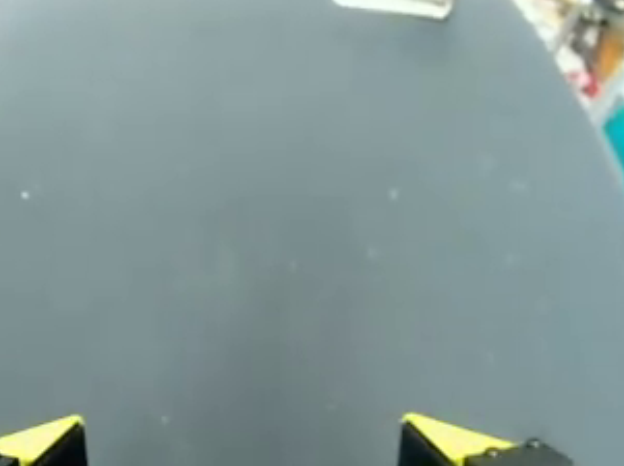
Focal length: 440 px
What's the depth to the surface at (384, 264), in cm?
27.1 centimetres
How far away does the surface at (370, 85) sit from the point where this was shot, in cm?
35.9 centimetres
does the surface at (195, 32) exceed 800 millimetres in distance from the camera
Nope
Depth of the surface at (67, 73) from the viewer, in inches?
12.0 inches
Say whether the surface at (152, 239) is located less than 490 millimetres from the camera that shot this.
Yep
